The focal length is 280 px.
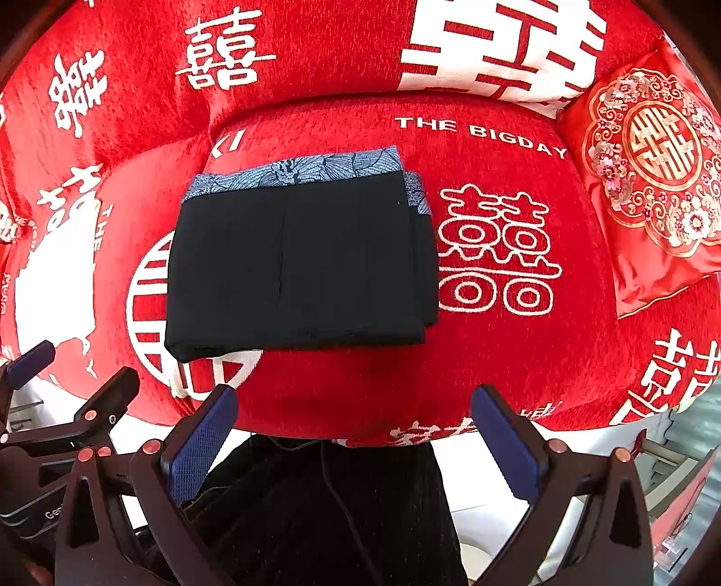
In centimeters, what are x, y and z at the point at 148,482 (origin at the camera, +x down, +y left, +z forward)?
(4.8, 5.7, 4.8)

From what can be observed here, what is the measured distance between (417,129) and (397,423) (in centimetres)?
40.2

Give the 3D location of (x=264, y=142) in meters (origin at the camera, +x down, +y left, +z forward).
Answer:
(-0.259, 0.142, 0.365)

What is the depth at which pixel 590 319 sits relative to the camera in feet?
0.93

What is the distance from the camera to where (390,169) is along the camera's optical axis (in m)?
0.24

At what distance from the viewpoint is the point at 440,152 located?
331 millimetres

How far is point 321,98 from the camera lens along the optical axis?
36.9cm

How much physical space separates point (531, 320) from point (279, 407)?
0.33m

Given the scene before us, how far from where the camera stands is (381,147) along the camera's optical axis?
0.34 meters

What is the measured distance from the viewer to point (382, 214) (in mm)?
242

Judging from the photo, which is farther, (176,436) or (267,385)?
(267,385)

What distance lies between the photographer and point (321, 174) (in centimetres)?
25.7

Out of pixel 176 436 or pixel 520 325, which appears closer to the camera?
pixel 176 436

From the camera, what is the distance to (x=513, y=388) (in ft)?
0.97

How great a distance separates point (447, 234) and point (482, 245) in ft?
0.15

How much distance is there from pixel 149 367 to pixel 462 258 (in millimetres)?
464

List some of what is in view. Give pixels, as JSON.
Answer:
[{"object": "cushion", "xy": [654, 189]}]

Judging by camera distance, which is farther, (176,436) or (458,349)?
(458,349)
